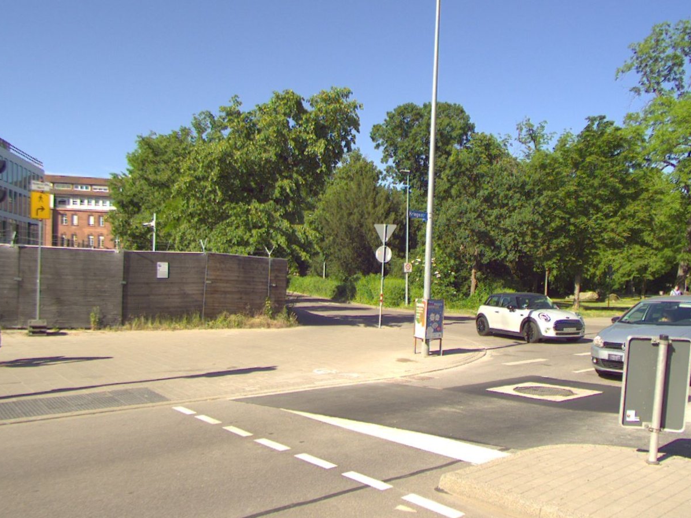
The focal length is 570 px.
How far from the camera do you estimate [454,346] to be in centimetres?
1473

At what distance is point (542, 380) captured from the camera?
31.8ft

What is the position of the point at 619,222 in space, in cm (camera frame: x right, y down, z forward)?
(1537, -198, 3263)

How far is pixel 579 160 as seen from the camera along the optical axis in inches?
1389

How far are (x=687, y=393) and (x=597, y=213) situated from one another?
27956 millimetres

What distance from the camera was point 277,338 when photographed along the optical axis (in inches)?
581

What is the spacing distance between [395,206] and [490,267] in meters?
13.3

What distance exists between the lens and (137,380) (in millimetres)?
8839

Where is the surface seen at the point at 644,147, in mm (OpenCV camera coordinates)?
(20121, -7193, 39291)

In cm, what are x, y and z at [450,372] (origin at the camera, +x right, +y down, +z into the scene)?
(199, 206, 1077)

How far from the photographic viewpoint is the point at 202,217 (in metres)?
21.4

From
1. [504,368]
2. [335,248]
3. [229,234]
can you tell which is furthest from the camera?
[335,248]

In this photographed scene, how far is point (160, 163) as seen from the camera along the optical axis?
37.6 metres

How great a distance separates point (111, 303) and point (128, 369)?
644 centimetres

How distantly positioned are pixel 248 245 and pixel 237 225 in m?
1.13

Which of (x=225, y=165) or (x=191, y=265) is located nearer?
(x=191, y=265)

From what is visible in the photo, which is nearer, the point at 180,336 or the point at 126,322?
the point at 180,336

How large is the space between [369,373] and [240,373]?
233 centimetres

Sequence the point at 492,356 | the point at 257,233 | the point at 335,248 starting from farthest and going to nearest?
1. the point at 335,248
2. the point at 257,233
3. the point at 492,356

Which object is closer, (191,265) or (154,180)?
(191,265)

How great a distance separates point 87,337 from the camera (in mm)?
13499

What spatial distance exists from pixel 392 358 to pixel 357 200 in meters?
38.6

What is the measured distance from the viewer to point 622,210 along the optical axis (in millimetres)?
33554
